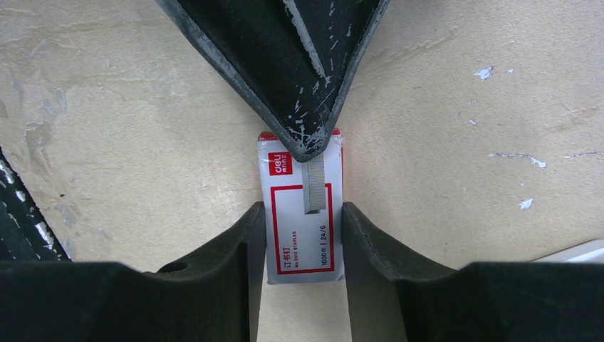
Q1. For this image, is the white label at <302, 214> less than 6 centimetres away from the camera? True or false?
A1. false

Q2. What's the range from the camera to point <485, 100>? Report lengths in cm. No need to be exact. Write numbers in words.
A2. fifteen centimetres

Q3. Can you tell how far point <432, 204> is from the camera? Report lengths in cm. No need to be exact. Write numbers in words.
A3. sixteen centimetres

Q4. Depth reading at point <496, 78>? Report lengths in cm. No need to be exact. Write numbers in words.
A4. fourteen centimetres

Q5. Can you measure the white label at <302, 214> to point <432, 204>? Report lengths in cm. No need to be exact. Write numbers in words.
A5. seven centimetres

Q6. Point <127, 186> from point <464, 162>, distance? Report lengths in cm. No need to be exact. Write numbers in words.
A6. seventeen centimetres

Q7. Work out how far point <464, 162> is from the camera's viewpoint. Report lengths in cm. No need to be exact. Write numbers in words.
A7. fifteen centimetres

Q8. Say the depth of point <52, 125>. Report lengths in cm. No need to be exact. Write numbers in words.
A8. fourteen centimetres

